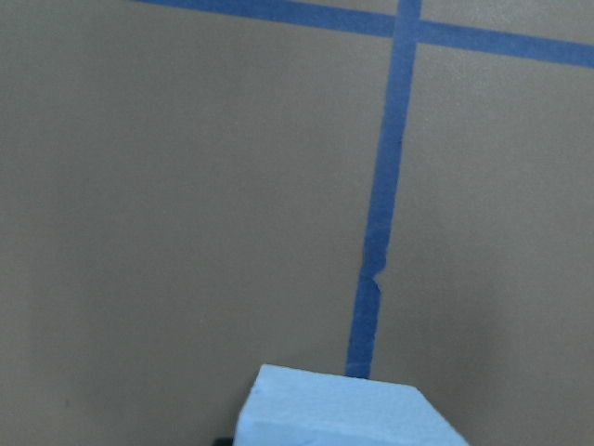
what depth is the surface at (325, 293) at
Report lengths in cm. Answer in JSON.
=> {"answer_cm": 16.7}
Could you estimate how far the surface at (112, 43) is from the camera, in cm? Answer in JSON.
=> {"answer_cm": 17.7}
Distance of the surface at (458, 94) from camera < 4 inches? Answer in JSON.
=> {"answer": false}
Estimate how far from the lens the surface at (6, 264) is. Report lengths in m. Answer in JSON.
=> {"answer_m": 0.168}
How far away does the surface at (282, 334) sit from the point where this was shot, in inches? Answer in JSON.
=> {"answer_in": 6.5}
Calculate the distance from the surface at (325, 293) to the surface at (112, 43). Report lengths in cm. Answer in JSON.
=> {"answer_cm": 13.4}
